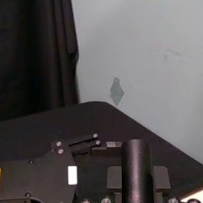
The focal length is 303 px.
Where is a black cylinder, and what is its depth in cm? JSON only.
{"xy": [136, 172], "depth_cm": 15.7}
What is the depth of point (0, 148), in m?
0.58
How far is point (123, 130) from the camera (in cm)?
64.5
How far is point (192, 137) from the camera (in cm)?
54.1
